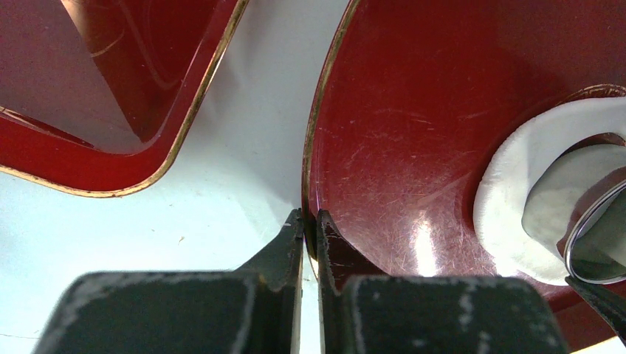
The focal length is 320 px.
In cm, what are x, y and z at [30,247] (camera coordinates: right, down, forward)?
(-12.8, 3.1, 14.1)

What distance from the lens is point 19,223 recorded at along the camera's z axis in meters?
0.135

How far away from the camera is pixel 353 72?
125mm

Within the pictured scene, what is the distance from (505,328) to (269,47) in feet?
0.380

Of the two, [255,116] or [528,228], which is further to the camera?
[528,228]

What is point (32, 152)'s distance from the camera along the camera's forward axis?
0.111 meters

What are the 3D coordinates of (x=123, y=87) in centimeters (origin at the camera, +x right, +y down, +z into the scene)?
(-7.1, -3.3, 11.7)

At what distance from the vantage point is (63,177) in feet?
0.365

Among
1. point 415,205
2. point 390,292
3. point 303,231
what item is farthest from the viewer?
point 415,205

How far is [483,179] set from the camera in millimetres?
163

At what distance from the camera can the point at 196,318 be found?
0.031 m

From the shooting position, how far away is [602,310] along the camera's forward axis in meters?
0.148

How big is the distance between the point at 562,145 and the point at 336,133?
12.0 cm

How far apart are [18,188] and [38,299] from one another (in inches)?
2.48

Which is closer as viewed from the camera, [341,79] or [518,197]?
[341,79]

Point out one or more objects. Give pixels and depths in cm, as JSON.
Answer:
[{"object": "dough", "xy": [517, 169], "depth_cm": 16.1}]

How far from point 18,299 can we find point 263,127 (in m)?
0.147

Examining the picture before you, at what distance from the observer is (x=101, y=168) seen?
0.119m
